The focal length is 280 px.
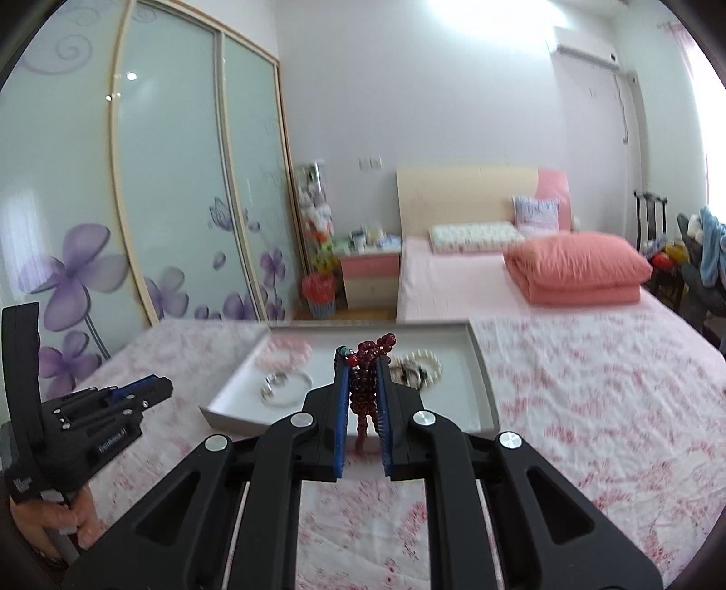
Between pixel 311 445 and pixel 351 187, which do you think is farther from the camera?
pixel 351 187

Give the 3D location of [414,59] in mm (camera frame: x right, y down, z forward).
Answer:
(418, -1913, 1654)

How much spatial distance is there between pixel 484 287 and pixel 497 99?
5.512 ft

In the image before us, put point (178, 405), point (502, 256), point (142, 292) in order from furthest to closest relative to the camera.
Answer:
1. point (502, 256)
2. point (142, 292)
3. point (178, 405)

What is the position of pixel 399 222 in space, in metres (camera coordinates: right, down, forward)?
(0.302, -0.591, 2.239)

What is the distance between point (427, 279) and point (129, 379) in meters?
1.344

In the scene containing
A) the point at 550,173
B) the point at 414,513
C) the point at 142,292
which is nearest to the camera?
the point at 414,513

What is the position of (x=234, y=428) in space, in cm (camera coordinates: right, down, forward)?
(-14.6, 15.3, 27.0)

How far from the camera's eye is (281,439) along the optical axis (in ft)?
0.207

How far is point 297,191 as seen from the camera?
85.14 inches

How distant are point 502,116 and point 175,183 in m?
2.319

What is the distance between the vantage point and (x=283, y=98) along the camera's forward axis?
6.361 ft

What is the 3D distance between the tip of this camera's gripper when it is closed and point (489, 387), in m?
0.201

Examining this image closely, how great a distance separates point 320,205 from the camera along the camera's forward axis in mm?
2099

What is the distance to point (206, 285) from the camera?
129.0 cm

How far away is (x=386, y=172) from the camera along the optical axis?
2098 mm

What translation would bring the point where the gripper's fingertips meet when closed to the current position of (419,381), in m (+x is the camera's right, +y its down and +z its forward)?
(0.066, 0.067, 0.189)

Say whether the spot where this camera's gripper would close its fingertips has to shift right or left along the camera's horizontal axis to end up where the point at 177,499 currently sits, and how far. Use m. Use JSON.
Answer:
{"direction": "left", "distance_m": 0.045}

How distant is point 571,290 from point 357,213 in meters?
1.742

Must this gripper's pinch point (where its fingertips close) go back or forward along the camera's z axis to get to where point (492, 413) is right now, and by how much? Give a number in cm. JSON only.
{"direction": "forward", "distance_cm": 10.8}

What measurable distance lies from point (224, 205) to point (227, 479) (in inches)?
65.46

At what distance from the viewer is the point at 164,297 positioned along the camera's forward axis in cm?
99.4

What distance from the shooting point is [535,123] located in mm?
1673

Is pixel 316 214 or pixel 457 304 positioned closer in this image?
pixel 457 304

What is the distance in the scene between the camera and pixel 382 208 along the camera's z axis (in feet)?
7.279

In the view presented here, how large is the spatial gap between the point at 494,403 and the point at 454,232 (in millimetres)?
1796
